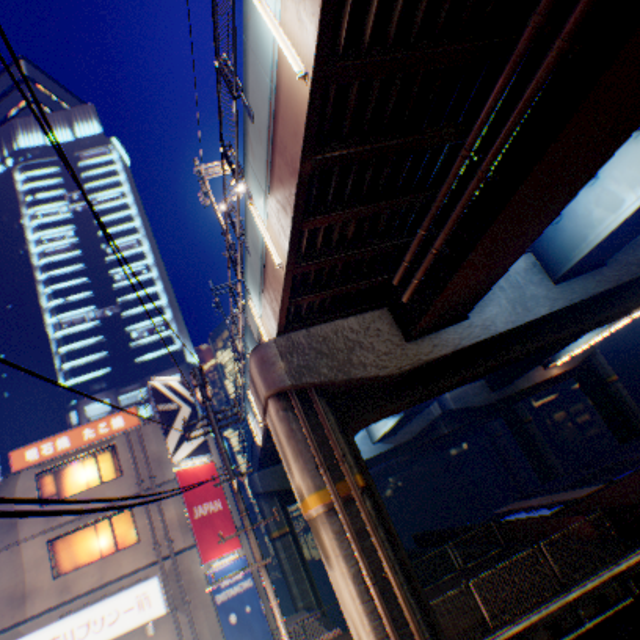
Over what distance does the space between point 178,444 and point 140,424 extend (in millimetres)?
2160

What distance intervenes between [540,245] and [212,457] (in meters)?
19.0

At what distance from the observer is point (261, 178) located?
1021cm

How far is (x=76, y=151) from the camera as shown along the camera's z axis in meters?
64.5

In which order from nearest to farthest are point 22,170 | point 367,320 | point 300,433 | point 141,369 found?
1. point 300,433
2. point 367,320
3. point 141,369
4. point 22,170

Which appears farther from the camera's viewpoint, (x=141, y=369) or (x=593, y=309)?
(x=141, y=369)

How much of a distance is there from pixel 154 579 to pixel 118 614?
179 centimetres

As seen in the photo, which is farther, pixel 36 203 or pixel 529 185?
pixel 36 203

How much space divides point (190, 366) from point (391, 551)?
146 feet

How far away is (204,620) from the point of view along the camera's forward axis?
21.8m

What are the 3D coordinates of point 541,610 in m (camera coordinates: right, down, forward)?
(6.10, 8.01, 15.03)

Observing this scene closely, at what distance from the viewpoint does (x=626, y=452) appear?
36.8 metres

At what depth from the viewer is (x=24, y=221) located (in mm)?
59188

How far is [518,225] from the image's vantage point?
10312 mm

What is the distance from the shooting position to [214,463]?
86.7 feet

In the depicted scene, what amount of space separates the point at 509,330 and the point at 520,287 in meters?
1.53

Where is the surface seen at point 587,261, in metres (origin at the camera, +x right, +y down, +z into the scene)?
(8.11, -1.87, 15.74)

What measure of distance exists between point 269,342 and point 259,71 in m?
7.84

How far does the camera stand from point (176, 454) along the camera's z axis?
24.9 meters

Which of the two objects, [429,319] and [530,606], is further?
[530,606]

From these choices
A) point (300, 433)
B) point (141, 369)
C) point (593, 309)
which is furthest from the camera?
point (141, 369)

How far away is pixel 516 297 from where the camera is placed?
52.4 feet

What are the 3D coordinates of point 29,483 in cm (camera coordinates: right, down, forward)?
(-1338, 742, 2287)
